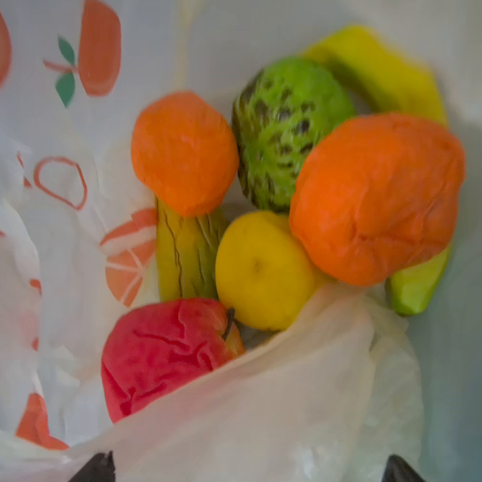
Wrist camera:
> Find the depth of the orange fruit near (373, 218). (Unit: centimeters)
About 13 centimeters.
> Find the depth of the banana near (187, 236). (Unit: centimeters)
About 20 centimeters.
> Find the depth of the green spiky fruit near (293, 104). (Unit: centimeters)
About 16 centimeters.
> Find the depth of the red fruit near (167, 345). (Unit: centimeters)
About 16 centimeters.
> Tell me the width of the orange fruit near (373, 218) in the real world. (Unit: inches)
Roughly 3 inches.
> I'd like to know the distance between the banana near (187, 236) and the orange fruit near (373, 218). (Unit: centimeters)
It comes to 11 centimeters.
